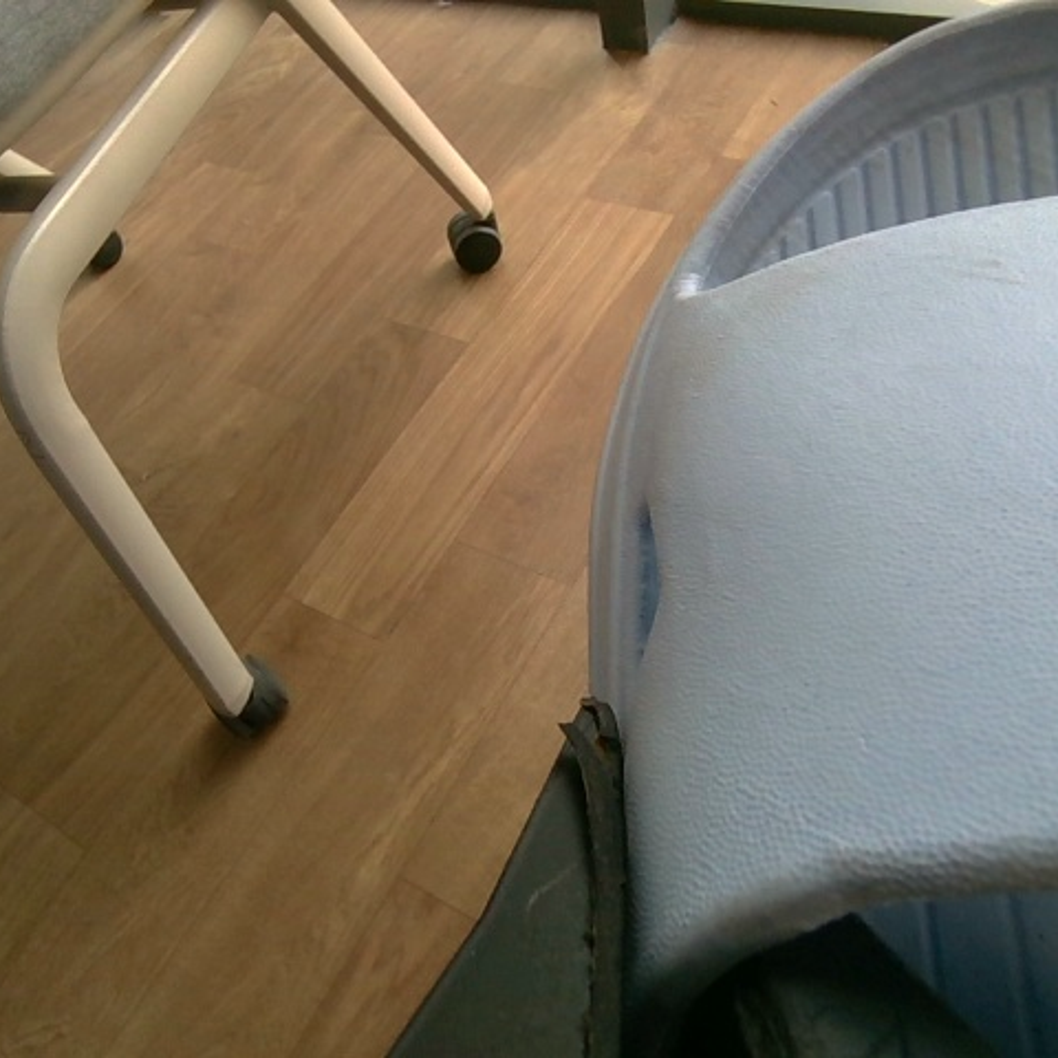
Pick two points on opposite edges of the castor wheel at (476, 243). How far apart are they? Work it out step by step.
Actual size ≈ 5.4 cm
Edges: (468, 215), (484, 272)
Apparent size = √((484 - 468)² + (272 - 215)²) = 59 px
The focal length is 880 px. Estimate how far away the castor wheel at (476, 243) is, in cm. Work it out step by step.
Distance from the camera = focal length · actual size / apparent size = 880 · 5.4 / 59 = 80.5 cm
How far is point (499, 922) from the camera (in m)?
0.063
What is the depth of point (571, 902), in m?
0.063
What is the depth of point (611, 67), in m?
1.004
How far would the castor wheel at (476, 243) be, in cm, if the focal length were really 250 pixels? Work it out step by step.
Distance from the camera = focal length · actual size / apparent size = 250 · 5.4 / 59 = 22.9 cm
